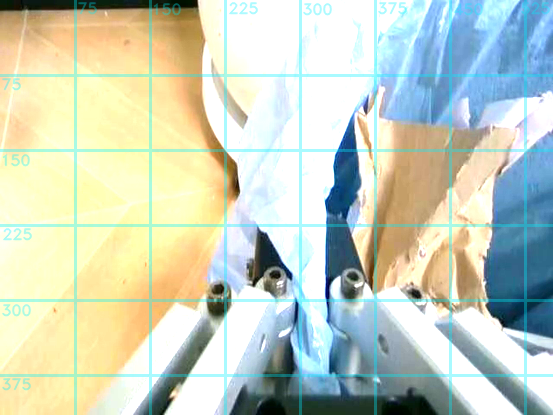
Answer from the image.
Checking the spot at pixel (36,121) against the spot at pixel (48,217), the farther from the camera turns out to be the spot at pixel (36,121).
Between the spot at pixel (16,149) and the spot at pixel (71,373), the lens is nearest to the spot at pixel (71,373).
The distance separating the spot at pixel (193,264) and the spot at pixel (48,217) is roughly 23 cm.
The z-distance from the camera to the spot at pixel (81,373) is 35 cm.
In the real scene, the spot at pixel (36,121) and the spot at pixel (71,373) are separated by 35 cm, point to point.
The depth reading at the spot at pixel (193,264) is 44 cm.
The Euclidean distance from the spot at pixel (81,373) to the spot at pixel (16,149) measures 32 cm.
